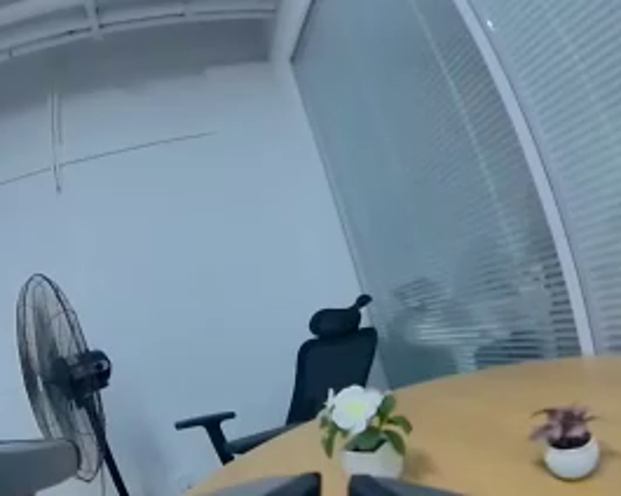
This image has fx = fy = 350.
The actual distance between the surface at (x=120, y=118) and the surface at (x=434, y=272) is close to 73.3 inches.
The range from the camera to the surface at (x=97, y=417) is 44.9 inches.
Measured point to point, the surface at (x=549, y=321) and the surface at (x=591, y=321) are 4.9 inches apart.
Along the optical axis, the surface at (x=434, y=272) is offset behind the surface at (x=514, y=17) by 19.3 inches.
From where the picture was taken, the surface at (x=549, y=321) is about 29.3 inches away.
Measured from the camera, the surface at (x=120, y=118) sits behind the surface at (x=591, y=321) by 49.1 inches.
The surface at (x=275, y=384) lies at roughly 63.8 inches from the camera.
